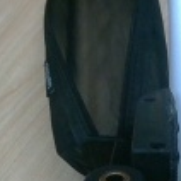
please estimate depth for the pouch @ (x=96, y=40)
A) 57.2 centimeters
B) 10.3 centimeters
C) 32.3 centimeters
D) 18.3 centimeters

C

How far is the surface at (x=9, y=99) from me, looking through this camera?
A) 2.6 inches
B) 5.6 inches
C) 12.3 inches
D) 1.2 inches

C

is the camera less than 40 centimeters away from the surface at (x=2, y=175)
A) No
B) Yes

B

